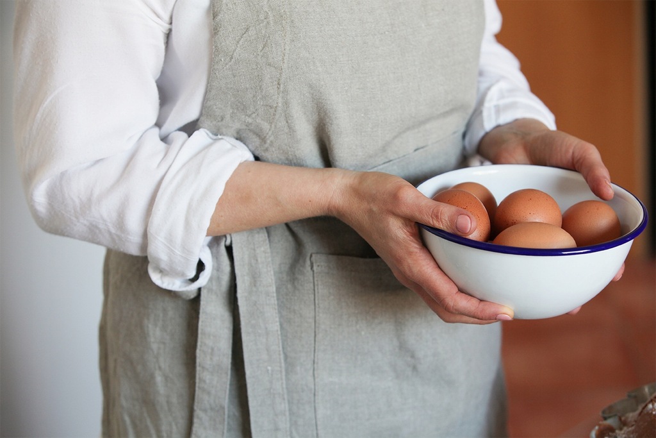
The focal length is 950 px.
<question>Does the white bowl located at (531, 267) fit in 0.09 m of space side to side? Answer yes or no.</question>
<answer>No</answer>
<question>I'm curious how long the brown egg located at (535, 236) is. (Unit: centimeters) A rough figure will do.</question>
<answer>6 cm</answer>
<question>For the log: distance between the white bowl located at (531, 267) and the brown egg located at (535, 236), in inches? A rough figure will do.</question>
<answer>2 in</answer>
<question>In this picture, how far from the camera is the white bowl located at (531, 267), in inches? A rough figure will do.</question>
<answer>26 in</answer>
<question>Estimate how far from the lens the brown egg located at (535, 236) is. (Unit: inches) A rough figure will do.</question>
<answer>28 in</answer>
